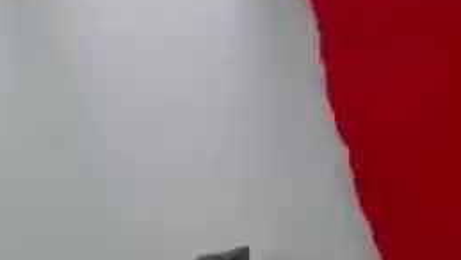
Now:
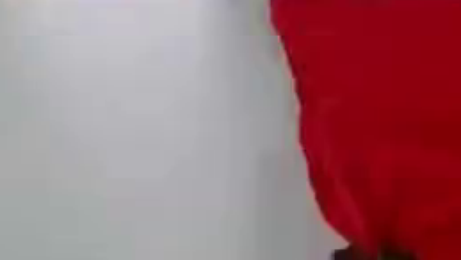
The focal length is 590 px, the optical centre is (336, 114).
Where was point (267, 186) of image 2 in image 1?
[283, 134]
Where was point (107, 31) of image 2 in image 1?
[151, 8]
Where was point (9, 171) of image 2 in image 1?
[77, 119]
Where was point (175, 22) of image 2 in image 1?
[209, 1]
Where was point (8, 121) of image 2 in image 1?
[73, 81]
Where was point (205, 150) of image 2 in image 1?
[233, 106]
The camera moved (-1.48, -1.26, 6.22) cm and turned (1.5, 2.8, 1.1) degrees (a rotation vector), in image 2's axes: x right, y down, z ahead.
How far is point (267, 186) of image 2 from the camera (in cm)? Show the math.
Same point in image 1: (283, 134)
Lens distortion: small
With the camera's turn undone = (283, 134) rotated by (-1.5, -2.8, -1.1) degrees = (254, 151)
Shift in y = 151 - 186 = -35 px
Pixels from centre = 151 - 114 = 37 px
Depth = (focal length × move down - pixels from centre × move ahead) / shift = (590 × (-1.26) - 37 × 6.22) / (-35) = (-743.4 - 230.14) / (-35) = -973.54 / (-35) = 27.8 cm
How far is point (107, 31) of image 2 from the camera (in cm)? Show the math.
Same point in image 1: (151, 8)
Lens distortion: small
With the camera's turn undone = (151, 8) rotated by (-1.5, -2.8, -1.1) degrees = (118, 26)
Shift in x = 118 - 107 = 11 px
Pixels from centre = 118 - 336 = -218 px
Depth = (focal length × move right - pixels from centre × move ahead) / shift = (590 × (-1.48) - (-218) × 6.22) / 11 = (-873.2 - (-1355.96)) / 11 = 482.76 / 11 = 43.9 cm
